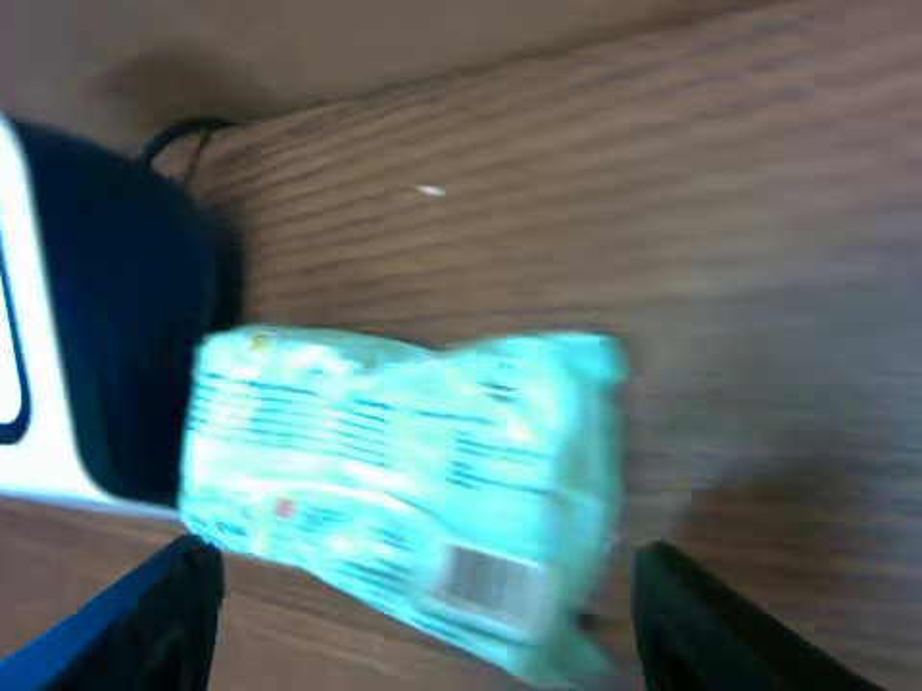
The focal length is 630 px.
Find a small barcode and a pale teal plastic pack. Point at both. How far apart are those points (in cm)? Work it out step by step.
Small barcode: pixel (494, 584), depth ≈ 14.8 cm
Pale teal plastic pack: pixel (400, 469), depth ≈ 15.7 cm
Gap in the image plane ≈ 3.4 cm
Depth gap = 15.7 − 14.8 = 0.9 cm
Straight-line distance = √(gap in the image plane² + depth gap²) = √(3.4² + 0.9²) = 3.5 cm
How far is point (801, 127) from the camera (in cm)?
14.5
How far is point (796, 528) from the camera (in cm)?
13.1
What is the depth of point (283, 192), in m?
0.222
